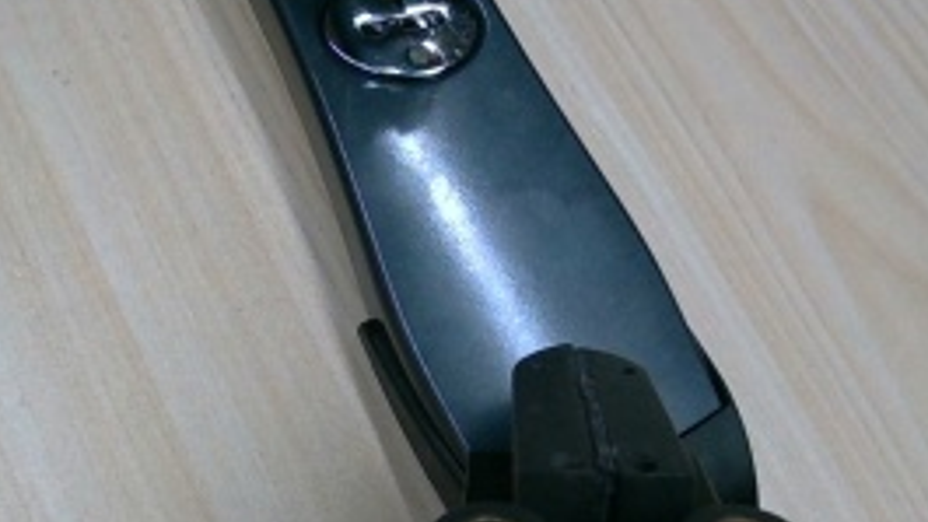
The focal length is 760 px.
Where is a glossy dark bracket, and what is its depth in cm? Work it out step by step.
Location: (506, 264)
Edge pixels: (365, 294), (597, 171)
Apparent span = √((597 − 365)² + (294 − 171)²) = 263 px
True span ≈ 4.5 cm
Depth = focal length × true span ÷ apparent span = 760 × 4.5 ÷ 263 = 13.0 cm
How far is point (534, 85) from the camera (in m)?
0.134
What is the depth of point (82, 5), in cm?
13.4
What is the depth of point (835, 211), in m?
0.164
